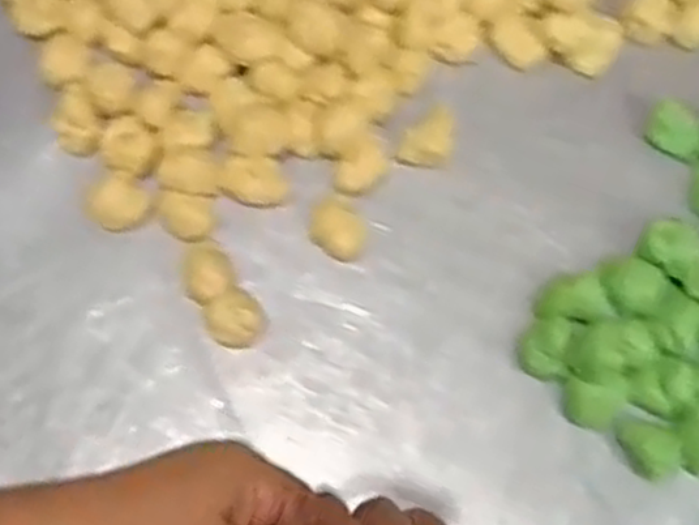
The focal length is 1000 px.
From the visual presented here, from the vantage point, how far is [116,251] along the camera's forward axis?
0.549 metres

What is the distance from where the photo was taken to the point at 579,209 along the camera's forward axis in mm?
577

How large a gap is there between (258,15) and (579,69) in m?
0.191

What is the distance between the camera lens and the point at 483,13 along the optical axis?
0.597 metres

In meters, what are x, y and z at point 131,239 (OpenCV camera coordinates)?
(-0.121, -0.013, 0.552)

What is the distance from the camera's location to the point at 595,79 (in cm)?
59.0

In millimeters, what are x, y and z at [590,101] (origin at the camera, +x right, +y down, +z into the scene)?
(140, -94, 590)

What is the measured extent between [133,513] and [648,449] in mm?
288

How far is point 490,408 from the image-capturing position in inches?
21.15

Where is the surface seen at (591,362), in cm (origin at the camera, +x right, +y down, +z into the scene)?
(12.1, 5.0, 51.1)

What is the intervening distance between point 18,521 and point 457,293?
0.276 m

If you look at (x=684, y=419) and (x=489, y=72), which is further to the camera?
(x=489, y=72)

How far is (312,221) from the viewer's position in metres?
0.559

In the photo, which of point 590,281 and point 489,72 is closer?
point 590,281

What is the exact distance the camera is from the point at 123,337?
542 millimetres

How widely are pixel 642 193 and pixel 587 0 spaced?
0.116 metres

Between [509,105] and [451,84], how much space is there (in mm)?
36

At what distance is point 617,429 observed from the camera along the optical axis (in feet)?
1.751

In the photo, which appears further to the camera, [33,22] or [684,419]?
[33,22]

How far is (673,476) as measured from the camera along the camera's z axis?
1.725ft

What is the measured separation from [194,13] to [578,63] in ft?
0.740
